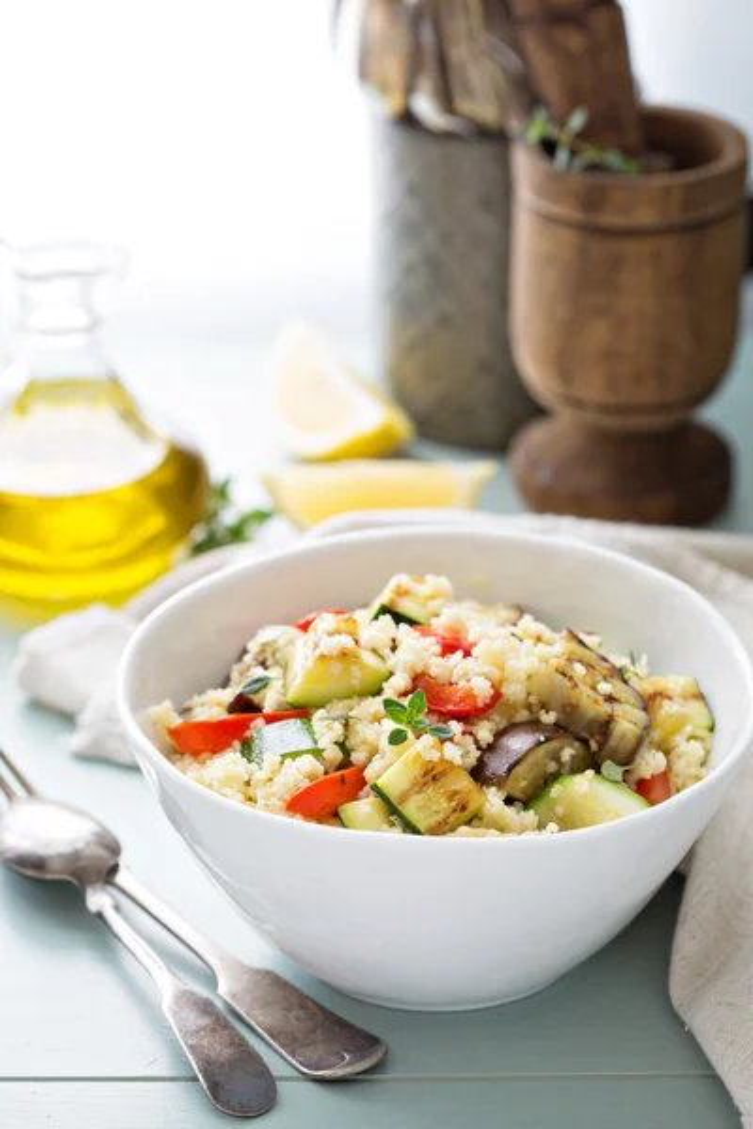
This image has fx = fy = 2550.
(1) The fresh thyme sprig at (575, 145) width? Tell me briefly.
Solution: Roughly 0.8 inches.
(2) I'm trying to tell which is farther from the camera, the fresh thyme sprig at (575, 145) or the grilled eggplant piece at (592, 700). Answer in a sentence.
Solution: The fresh thyme sprig is more distant.
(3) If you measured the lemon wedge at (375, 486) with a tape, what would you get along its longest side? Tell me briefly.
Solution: Around 3.2 inches long.
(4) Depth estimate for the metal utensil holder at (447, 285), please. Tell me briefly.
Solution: 38.1 inches.
